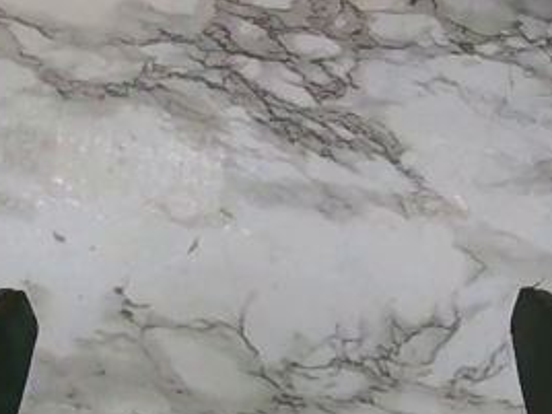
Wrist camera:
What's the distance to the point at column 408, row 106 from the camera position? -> 14.0 in.
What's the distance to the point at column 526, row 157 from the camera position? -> 14.2 in.
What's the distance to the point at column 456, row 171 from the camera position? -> 14.0 in.
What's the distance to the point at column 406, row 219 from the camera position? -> 13.9 in.
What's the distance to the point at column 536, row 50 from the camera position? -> 14.2 in.
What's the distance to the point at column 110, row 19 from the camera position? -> 13.5 in.
